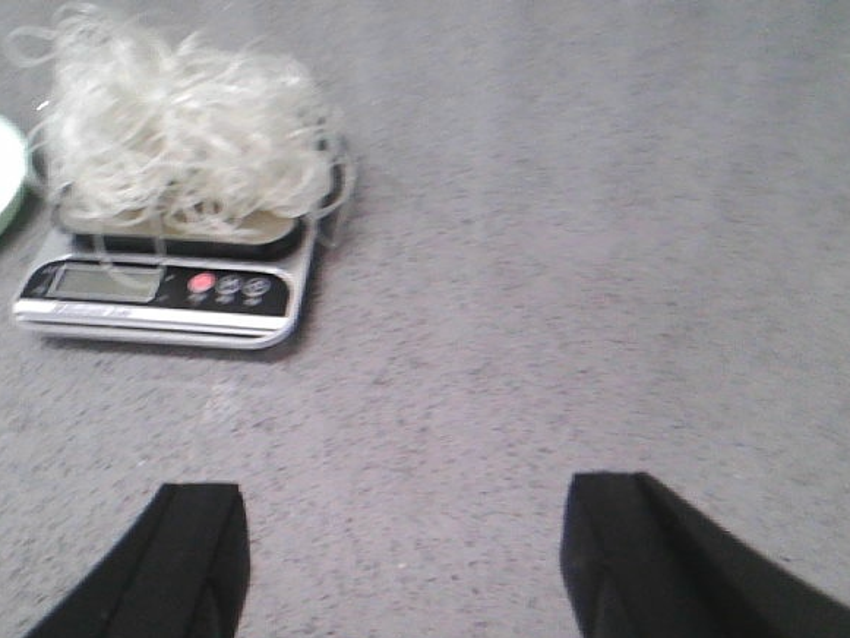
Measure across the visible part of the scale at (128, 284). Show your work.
True size ≈ 14.7 cm
Opposite edges: (30, 273), (307, 279)
Size in pixels = √((307 - 30)² + (279 - 273)²) = 277 px
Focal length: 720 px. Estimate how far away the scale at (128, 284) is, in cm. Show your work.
Distance = focal length · true size / size in pixels = 720 · 14.7 / 277 = 38.2 cm
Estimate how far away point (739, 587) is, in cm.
7.8
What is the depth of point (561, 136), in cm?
50.4
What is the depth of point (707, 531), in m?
0.089
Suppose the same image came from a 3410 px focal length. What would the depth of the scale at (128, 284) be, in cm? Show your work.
Distance = focal length · true size / size in pixels = 3410 · 14.7 / 277 = 181.0 cm
